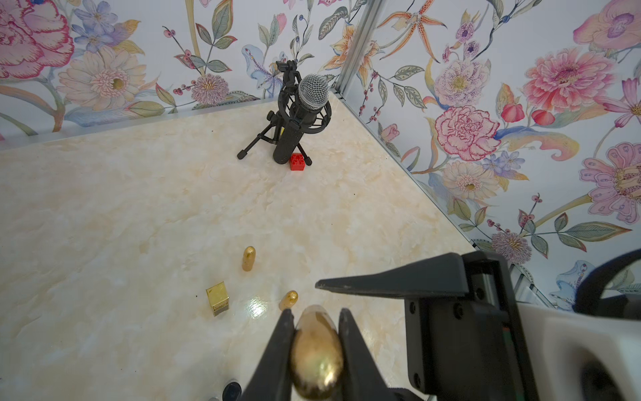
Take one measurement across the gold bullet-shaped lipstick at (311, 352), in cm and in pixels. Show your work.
Actual span: about 1.7 cm
Edge pixels: (290, 352), (342, 352)
Span in the image = 342 - 290 = 52 px
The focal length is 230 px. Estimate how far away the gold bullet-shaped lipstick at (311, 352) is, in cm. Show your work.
Distance = focal length * actual span / span in the image = 230 * 1.7 / 52 = 7.5 cm
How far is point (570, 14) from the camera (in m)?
0.412
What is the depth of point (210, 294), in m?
0.294
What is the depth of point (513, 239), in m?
0.592
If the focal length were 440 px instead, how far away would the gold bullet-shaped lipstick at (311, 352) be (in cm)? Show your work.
Distance = focal length * actual span / span in the image = 440 * 1.7 / 52 = 14.4 cm
